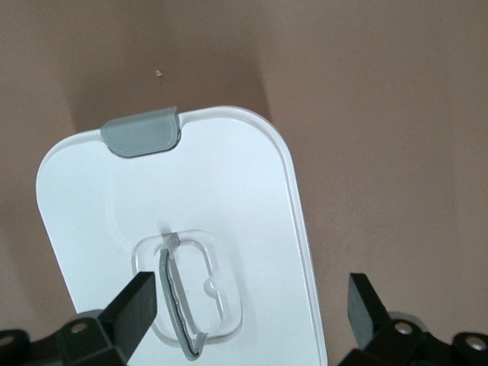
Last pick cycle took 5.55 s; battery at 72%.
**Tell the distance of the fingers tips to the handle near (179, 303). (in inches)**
~6.6 inches

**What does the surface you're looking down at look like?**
A plain brown surface

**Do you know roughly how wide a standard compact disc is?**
A standard compact disc is 12 centimetres across.

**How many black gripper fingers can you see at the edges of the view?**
There are two black gripper fingers in view.

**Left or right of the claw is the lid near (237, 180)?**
left

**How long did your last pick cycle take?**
5.55 s

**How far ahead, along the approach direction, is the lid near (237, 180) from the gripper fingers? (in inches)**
~4.7 inches

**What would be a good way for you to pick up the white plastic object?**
Close your fingers around the bar in its recessed middle and lift slowly so it stays level.

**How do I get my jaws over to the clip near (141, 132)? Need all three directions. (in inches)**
left 3.8 inches; up 3.2 inches; forward 4.3 inches

